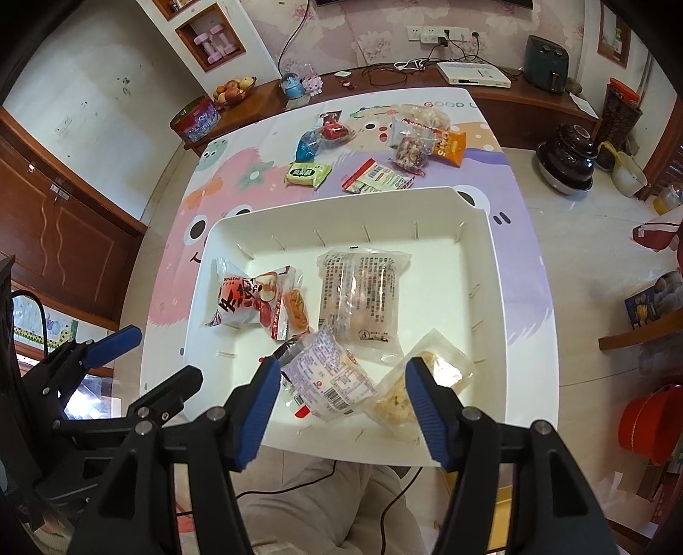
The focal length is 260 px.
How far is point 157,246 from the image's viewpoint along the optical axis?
61.72 inches

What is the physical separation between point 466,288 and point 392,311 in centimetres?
9.3

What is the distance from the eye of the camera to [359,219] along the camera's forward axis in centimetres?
28.4

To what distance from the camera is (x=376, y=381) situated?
0.869 feet

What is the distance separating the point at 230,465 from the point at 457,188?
0.375 m

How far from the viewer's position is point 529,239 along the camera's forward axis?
0.265 metres

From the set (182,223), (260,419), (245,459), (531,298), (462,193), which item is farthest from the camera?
(182,223)

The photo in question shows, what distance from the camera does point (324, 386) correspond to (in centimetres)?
23.3

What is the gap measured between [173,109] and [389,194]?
2872 mm

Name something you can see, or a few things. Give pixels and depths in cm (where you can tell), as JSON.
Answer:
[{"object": "white tray", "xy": [239, 230], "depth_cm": 31.1}, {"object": "green pack", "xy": [307, 172], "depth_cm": 37.5}, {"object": "puffed-rice pack", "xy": [395, 404], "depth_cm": 23.0}, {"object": "orange pack", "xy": [448, 147], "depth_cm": 31.1}, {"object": "red-and-white pack", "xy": [240, 301], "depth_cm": 27.5}, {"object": "red bucket", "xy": [653, 427]}]

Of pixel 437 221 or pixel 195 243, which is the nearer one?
pixel 437 221

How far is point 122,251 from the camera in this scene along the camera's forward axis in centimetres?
159.0

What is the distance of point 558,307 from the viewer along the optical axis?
2.556 ft

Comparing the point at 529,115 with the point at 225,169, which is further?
the point at 529,115

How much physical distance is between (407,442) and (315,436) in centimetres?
9.1

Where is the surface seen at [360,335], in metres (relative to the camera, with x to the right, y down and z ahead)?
(0.018, 0.041, 0.252)

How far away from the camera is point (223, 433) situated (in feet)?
0.228

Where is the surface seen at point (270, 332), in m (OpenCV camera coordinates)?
(-0.084, 0.045, 0.296)
